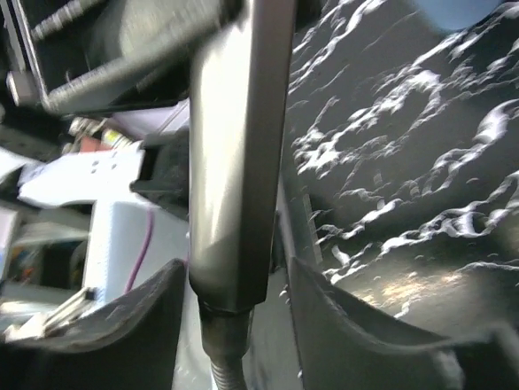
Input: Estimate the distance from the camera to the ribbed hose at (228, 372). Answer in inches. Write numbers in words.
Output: five inches
